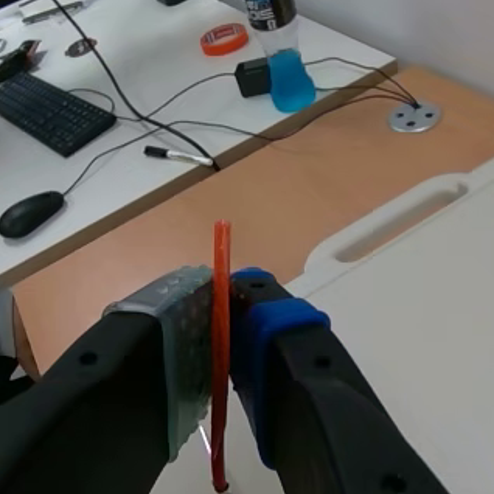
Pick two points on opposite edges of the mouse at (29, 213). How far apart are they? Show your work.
True size ≈ 10.5 cm
Edges: (0, 233), (61, 193)
Size in the image = √((61 - 0)² + (233 - 193)²) = 73 px
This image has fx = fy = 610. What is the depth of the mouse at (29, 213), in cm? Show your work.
Distance from the camera = focal length × true size / size in the image = 610 × 10.5 / 73 = 87.7 cm
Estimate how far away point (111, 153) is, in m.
0.987
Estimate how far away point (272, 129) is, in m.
0.920
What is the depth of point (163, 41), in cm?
125.3
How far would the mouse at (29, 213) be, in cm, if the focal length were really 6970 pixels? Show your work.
Distance from the camera = focal length × true size / size in the image = 6970 × 10.5 / 73 = 1002.5 cm
